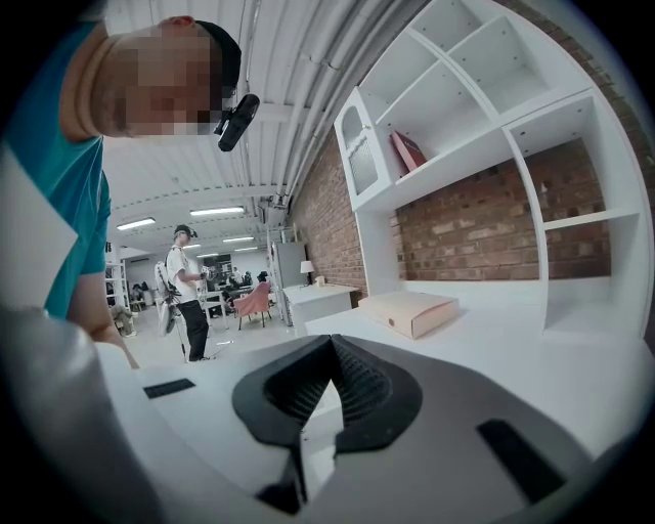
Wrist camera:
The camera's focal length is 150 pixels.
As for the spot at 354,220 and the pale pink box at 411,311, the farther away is the spot at 354,220.
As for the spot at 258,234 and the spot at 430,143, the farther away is the spot at 258,234.
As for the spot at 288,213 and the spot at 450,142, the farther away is the spot at 288,213.
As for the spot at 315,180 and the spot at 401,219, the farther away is the spot at 315,180.
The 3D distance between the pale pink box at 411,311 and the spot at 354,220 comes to 107.7 centimeters.
